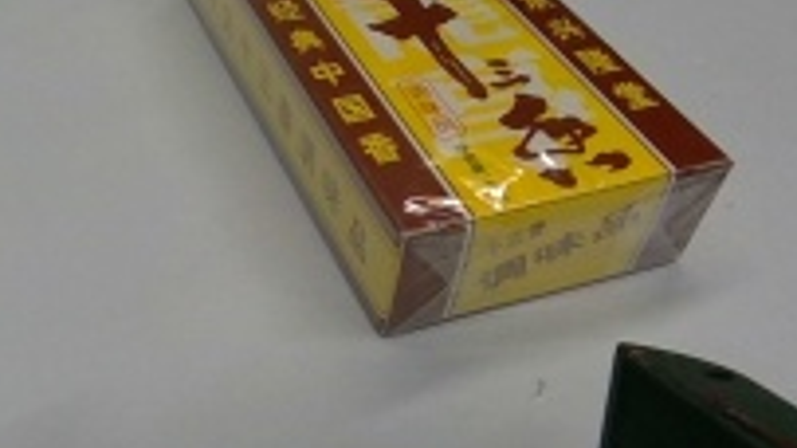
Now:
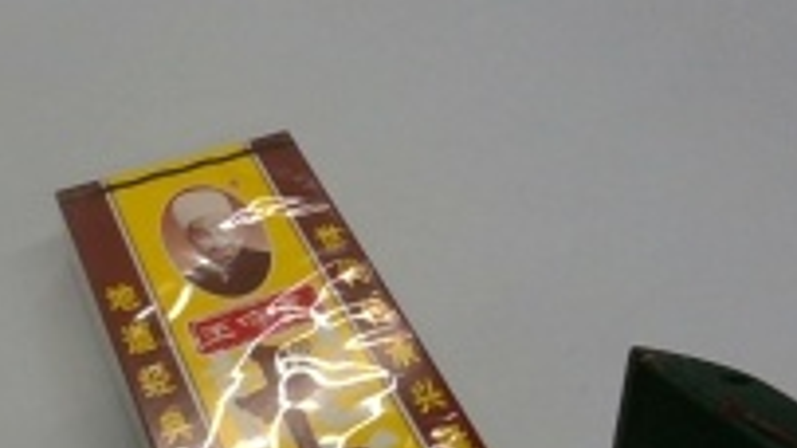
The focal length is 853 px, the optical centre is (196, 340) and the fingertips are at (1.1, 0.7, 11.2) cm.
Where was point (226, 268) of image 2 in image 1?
out of view
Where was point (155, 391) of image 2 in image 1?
[284, 17]
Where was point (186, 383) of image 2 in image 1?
[316, 12]
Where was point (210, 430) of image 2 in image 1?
[343, 44]
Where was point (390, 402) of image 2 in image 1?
[526, 30]
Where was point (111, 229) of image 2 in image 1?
out of view
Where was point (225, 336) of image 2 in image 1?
out of view
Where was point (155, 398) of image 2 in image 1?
[284, 23]
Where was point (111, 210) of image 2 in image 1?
out of view
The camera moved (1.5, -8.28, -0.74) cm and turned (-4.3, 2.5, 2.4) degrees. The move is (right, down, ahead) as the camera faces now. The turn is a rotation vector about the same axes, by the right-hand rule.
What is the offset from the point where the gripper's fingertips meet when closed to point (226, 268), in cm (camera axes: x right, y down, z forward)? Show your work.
Same point in image 1: out of view, so can't triangulate
Depth by eye ≈ 17.9 cm
Right of the camera = (x − centre x) × depth / focal length = (226 − 196) × 17.9 / 853 = 0.6 cm
Down from the camera = (y − centre y) × depth / focal length = (268 − 340) × 17.9 / 853 = -1.5 cm
From the fingertips = (right, down, depth) − fingertips = (0.6, -1.5, 17.9) − (1.1, 0.7, 11.2) = (-0.5, -2.2, 6.7) cm
Would the fingertips close on that exact spot? no
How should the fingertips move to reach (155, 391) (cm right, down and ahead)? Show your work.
Same point in image 1: (284, 17)
Lens distortion: small
Corrected for the turn = (284, 17) rotated by (4.3, -2.5, -2.4) degrees = (233, -60)
Shift in y = -60 − 391 = -451 px
Pixels from centre = -60 − 340 = -400 px
Depth = (focal length × move down − pixels from centre × move ahead) / shift = (853 × (-8.28) − (-400) × (-0.74)) / (-451) = (-7062.84 − 296) / (-451) = -7358.84 / (-451) = 16.3 cm
Right of the camera = (x − centre x) × depth / focal length = (155 − 196) × 16.3 / 853 = -0.8 cm
Down from the camera = (y − centre y) × depth / focal length = (391 − 340) × 16.3 / 853 = 1.0 cm
From the fingertips = (right, down, depth) − fingertips = (-0.8, 1.0, 16.3) − (1.1, 0.7, 11.2) = (-1.9, 0.3, 5.1) cm
Would the fingertips close on that exact spot? no
